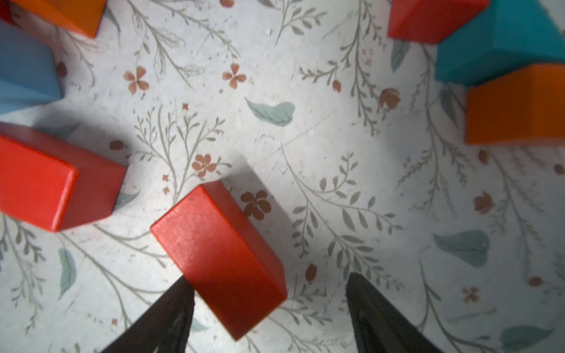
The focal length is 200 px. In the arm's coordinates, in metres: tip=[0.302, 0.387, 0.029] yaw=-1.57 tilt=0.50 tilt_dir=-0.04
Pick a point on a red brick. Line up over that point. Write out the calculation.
Red brick: at (218, 256)
Where the gripper would land: (274, 286)
Error right in the picture ≈ -0.024 m
Error up in the picture ≈ 0.018 m
Picture right, in the arm's axes = (cos(yaw), sin(yaw)) = (cos(-1.57), sin(-1.57)) = (0.001, -1.000)
Picture up, in the arm's axes = (-sin(yaw), cos(yaw)) = (1.000, 0.001)
Move = error right * picture right + error up * picture up = -0.024 * (0.001, -1.000) + 0.018 * (1.000, 0.001) = (0.018, 0.024) m
Target = tip + move = (0.302, 0.387) + (0.018, 0.024) = (0.320, 0.411) m
Length of the move = sqrt(0.018^2 + 0.024^2) = 0.030 m
Lined up before moving (within 0.02 m)? 0.030 >= 0.02, so no
